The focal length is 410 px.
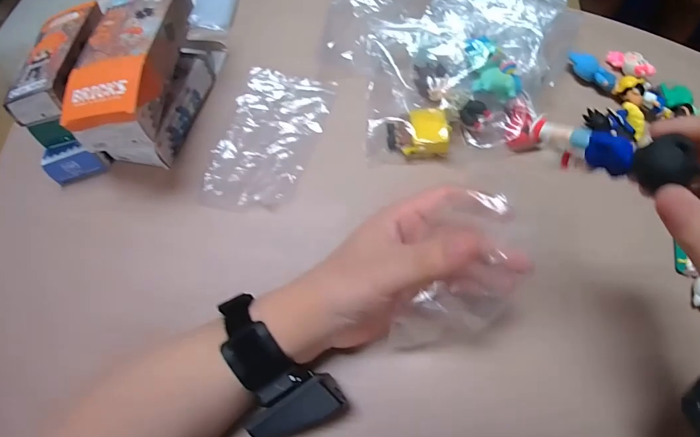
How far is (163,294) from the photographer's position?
28.6 cm

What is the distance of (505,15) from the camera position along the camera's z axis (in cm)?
32.5

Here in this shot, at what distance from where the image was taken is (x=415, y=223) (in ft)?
0.829

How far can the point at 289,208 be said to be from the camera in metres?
0.340

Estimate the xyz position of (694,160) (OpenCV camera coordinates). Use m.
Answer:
(0.145, -0.027, 0.128)

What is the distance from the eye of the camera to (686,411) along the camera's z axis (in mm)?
158

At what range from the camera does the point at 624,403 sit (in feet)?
0.762

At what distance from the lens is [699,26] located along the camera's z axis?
1074mm

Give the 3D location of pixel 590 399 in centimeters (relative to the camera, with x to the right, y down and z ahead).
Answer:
(16.9, 13.6, 24.0)

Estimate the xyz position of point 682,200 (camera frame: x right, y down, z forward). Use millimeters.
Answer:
(137, -9, 130)

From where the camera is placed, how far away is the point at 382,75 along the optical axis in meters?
0.375

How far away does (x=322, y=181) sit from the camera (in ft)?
1.156
